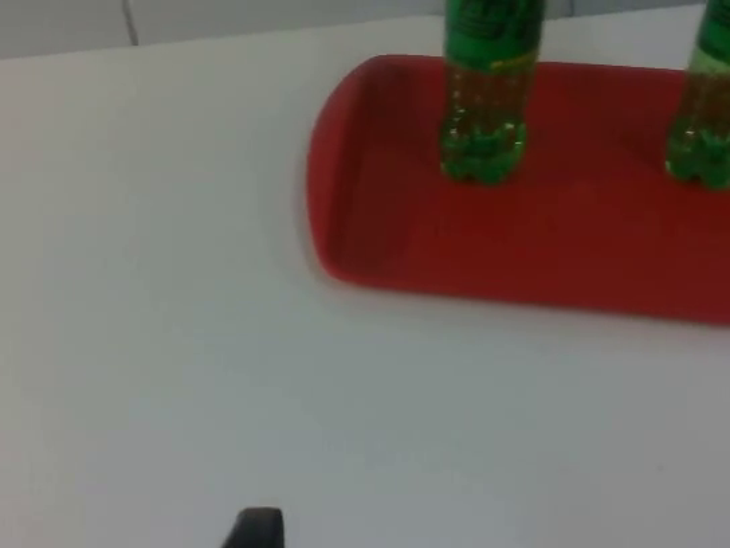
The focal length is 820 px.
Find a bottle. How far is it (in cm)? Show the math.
Location: (493, 34)
Edges: (446, 88), (528, 92)
Apparent span = √((528 - 446)² + (92 - 88)²) = 82 px
Actual span ≈ 5.3 cm
Depth = focal length · actual span / apparent span = 820 · 5.3 / 82 = 53.0 cm
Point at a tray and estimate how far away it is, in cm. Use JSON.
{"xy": [591, 229], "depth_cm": 55.0}
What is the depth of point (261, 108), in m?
0.662
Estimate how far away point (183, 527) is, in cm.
43.0
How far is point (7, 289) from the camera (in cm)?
54.6
